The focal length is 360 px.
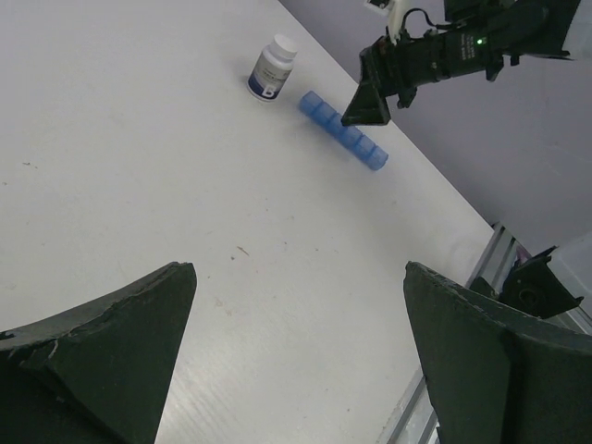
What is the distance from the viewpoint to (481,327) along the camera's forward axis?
8.5 centimetres

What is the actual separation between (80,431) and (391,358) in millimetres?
386

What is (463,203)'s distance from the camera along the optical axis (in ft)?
2.281

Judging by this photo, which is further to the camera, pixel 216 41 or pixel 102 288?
pixel 216 41

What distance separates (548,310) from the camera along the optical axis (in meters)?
0.412

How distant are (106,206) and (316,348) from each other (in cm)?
25.1

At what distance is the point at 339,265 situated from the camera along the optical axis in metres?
0.450

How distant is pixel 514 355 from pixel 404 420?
36.2 cm

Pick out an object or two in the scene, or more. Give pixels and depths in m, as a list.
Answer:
- organizer [344,132]: 0.588 m
- table [301,277]: 0.413 m

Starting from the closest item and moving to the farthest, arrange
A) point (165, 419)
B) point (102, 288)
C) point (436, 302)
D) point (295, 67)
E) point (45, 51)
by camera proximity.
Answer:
point (436, 302) → point (165, 419) → point (102, 288) → point (45, 51) → point (295, 67)

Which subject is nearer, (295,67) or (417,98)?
(295,67)

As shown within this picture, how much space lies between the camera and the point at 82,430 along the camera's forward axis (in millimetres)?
78

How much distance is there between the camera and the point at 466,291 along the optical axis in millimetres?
106

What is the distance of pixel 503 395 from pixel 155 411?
0.324 feet

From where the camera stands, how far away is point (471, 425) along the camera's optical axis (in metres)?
0.090

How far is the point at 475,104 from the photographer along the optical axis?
67.5 centimetres

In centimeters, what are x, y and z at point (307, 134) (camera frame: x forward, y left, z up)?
(56.8, -1.7, 14.2)

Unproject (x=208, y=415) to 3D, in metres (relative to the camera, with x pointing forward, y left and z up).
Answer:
(0.292, 0.071, -0.154)
